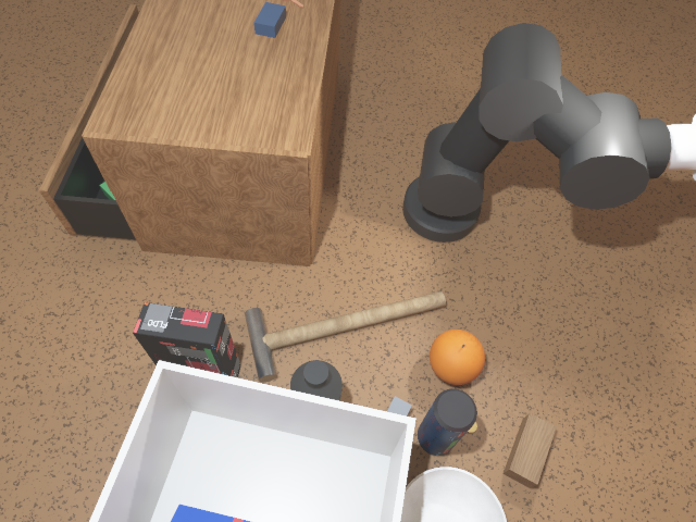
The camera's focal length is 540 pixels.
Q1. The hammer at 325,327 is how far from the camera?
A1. 81.0 centimetres

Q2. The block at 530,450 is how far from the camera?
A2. 72.2 centimetres

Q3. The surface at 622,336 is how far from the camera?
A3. 85.1 centimetres

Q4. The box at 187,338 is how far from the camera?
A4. 63.1 centimetres

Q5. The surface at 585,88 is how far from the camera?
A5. 116.1 centimetres

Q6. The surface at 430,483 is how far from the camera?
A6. 70.6 centimetres

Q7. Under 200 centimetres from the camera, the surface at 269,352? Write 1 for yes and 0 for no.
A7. 1

